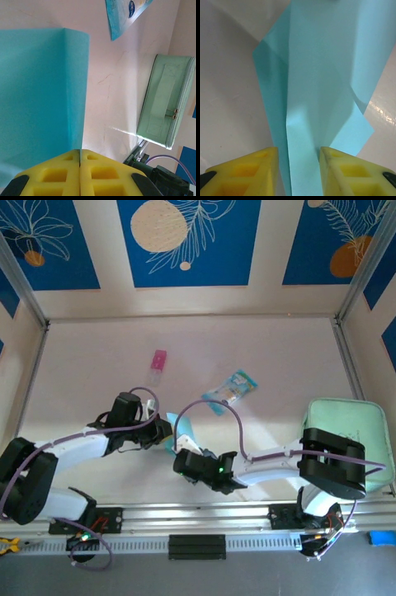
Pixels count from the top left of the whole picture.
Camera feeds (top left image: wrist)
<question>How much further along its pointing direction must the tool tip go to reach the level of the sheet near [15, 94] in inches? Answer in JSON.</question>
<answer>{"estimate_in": 1.5}</answer>
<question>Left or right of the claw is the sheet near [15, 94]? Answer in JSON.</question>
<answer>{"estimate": "left"}</answer>
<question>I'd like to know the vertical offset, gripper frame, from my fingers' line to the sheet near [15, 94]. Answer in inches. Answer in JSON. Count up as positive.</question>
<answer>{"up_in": 0.9}</answer>
